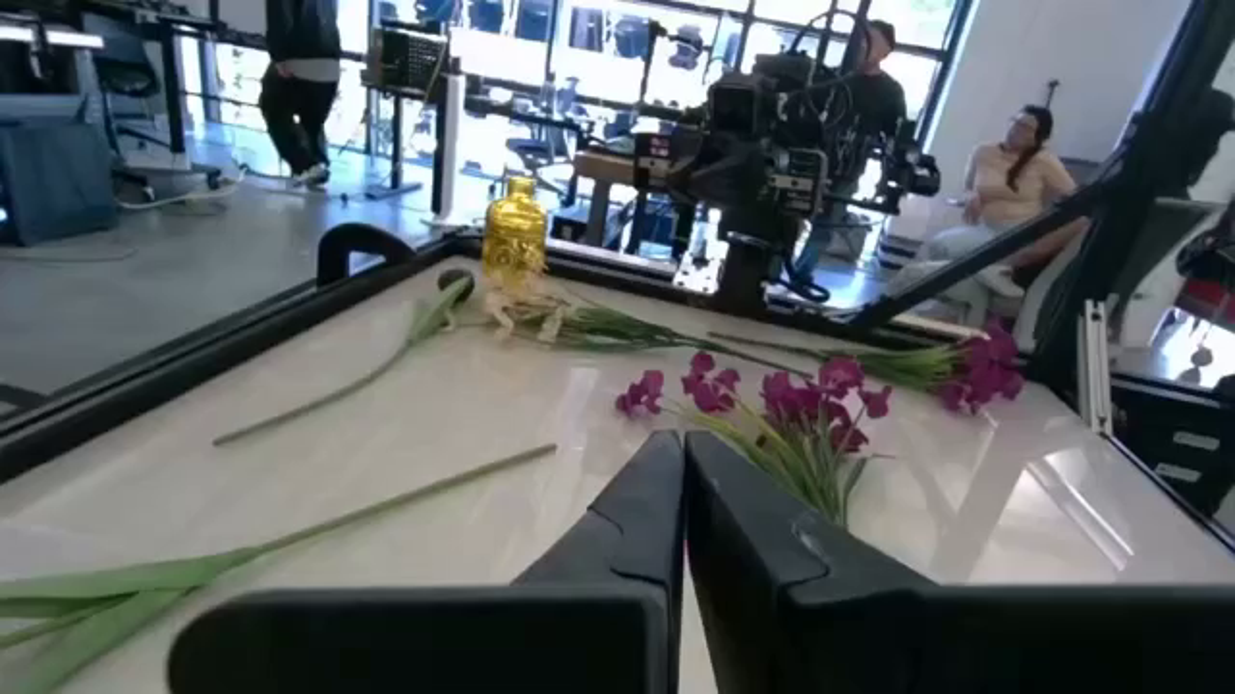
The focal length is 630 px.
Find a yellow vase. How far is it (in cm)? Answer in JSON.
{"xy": [512, 257], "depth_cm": 66.5}
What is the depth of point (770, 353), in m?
0.656
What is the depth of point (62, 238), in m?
2.785
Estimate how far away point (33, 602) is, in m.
0.242
